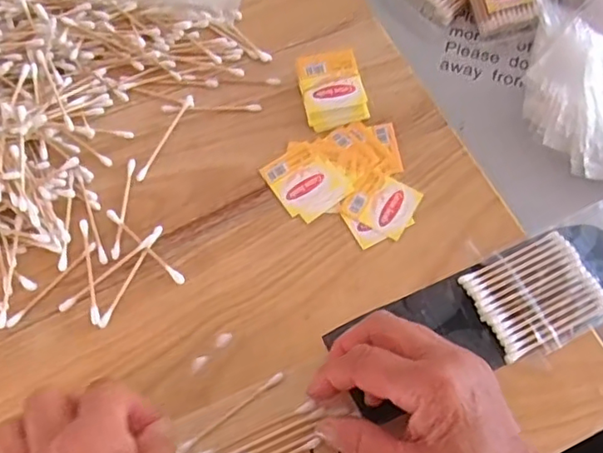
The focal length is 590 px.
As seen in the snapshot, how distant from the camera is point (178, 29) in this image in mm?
428

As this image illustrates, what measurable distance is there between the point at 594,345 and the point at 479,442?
12.1 centimetres

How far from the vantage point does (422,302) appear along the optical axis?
35.9 centimetres

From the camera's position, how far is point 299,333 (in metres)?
0.350

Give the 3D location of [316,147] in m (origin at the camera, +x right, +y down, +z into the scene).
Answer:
(0.010, -0.054, 0.399)

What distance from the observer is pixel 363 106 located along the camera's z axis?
40.0 centimetres

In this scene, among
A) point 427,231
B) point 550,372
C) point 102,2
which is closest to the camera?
point 550,372

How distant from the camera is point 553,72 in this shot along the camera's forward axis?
450 millimetres

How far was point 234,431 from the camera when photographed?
1.068 ft

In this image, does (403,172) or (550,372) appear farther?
(403,172)

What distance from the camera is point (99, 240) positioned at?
1.226ft

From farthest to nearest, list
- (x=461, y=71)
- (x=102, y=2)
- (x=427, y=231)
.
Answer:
(x=461, y=71)
(x=102, y=2)
(x=427, y=231)

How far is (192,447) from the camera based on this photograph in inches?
12.65

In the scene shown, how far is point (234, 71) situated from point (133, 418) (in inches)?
9.62

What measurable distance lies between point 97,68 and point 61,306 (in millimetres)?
174

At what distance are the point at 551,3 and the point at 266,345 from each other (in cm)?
34.7

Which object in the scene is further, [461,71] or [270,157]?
[461,71]

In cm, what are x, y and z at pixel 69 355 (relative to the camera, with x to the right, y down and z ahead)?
(-13.9, 7.7, 34.9)

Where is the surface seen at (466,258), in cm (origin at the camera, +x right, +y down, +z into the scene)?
(10.4, 2.0, 36.9)

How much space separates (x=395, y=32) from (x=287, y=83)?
14.6cm

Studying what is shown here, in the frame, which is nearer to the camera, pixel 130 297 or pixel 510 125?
pixel 130 297

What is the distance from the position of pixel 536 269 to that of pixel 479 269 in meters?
0.034

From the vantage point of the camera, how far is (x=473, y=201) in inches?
15.06
